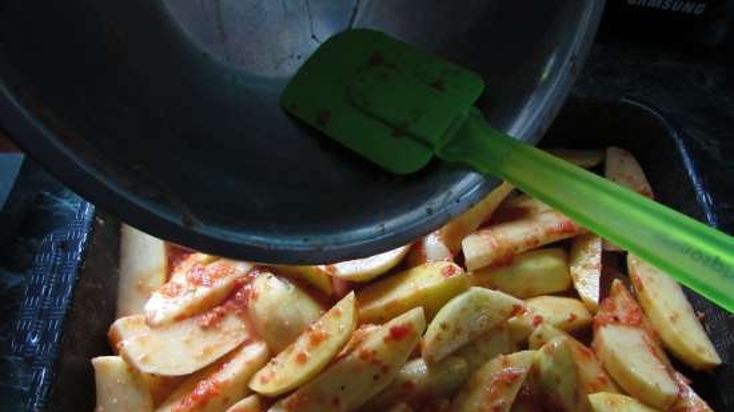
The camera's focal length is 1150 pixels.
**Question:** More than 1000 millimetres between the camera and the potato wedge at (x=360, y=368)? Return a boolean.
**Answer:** false

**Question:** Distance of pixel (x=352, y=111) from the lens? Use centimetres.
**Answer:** 43.8 centimetres

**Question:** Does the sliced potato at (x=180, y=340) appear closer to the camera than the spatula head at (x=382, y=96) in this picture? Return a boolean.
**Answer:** false

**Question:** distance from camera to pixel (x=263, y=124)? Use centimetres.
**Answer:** 45.5 centimetres

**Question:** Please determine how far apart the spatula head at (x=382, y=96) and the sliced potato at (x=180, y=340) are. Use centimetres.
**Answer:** 16.8 centimetres

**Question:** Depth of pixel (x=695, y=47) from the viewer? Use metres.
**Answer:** 0.643 metres

